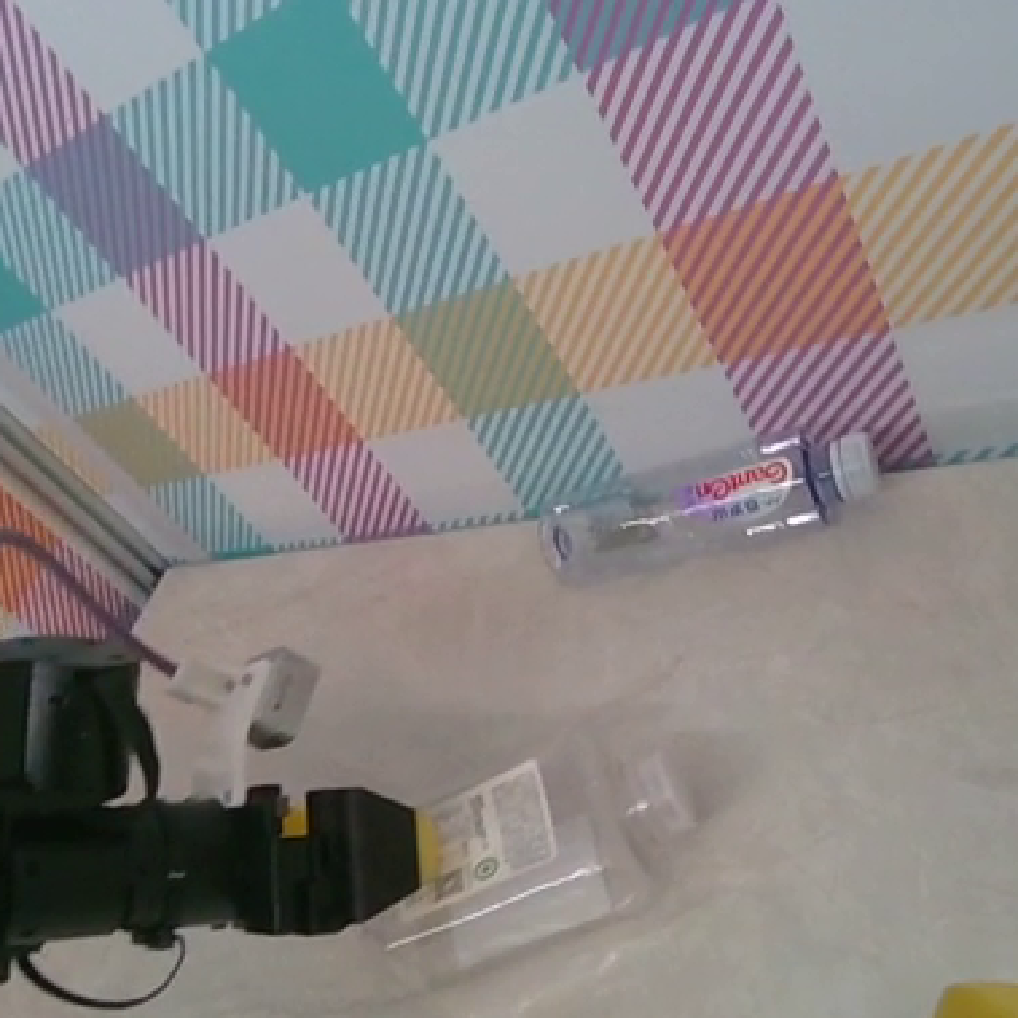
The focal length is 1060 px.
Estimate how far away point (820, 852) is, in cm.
46.0
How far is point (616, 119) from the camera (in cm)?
48.0
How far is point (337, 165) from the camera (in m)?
0.559
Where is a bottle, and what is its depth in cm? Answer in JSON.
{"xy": [750, 495], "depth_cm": 54.6}
